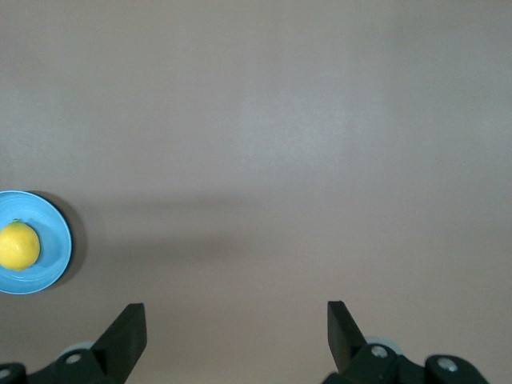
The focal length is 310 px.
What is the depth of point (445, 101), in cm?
59.1
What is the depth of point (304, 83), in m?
0.581
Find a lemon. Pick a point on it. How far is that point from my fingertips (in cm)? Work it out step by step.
Where the fingertips would meet: pixel (237, 305), depth ≈ 16.4 cm
Lemon: pixel (18, 245), depth ≈ 53.8 cm
Forward = object depth - fingertip depth = 53.8 - 16.4 = 37.4 cm
Right of the fingertips ≈ -41.0 cm
Down from the fingertips ≈ 3.1 cm
Straight-line distance = sqrt(forward^2 + right^2 + down^2) = sqrt(37.4^2 + (-41.0)^2 + 3.1^2) = 55.6 cm
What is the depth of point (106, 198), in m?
0.593
